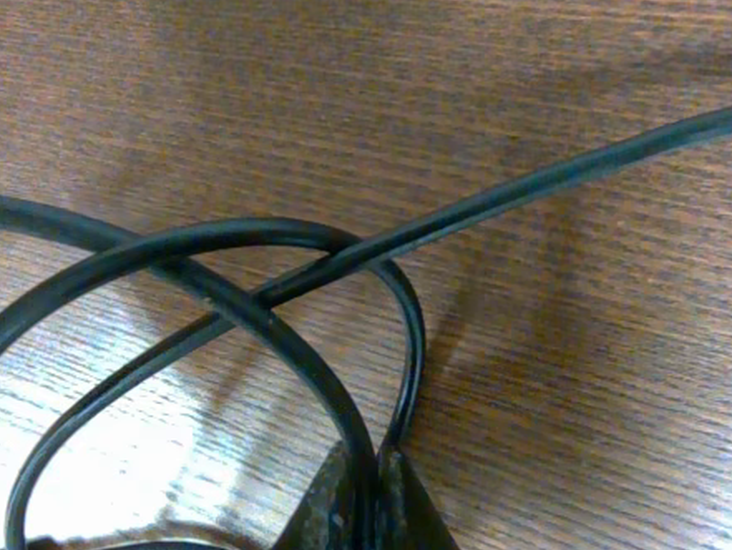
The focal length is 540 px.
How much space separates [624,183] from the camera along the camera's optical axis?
0.277 ft

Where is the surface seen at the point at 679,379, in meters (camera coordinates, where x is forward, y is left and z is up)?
(0.084, -0.049, -0.016)

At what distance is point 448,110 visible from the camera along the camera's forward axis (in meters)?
0.095

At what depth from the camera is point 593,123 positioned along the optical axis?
3.36 inches

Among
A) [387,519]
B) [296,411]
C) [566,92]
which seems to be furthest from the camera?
[296,411]

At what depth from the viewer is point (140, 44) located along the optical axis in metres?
0.122

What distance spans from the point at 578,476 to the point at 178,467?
0.089 meters

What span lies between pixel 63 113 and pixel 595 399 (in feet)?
0.445

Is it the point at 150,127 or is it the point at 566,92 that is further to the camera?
the point at 150,127

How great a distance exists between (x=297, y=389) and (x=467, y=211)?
5.1cm

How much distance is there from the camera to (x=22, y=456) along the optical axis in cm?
15.2

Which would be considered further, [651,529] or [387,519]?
[651,529]

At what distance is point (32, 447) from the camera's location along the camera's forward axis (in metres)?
0.149

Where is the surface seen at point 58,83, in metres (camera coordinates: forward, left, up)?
(0.133, 0.076, 0.047)

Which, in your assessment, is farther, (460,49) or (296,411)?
(296,411)

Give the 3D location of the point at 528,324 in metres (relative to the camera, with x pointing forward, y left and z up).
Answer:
(0.092, -0.028, -0.009)

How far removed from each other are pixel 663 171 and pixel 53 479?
16.2 cm

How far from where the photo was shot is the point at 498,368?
0.095 metres

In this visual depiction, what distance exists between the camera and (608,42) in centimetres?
8.4

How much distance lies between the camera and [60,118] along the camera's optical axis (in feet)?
0.439

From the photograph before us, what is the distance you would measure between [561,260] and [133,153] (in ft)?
0.319

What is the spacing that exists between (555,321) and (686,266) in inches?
0.85

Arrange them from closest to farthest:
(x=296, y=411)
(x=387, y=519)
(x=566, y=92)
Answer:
1. (x=387, y=519)
2. (x=566, y=92)
3. (x=296, y=411)
